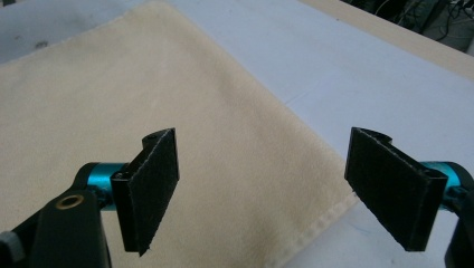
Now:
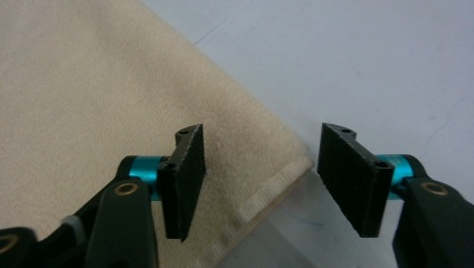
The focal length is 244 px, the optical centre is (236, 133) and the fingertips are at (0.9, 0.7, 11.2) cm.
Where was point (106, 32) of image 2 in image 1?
[228, 90]
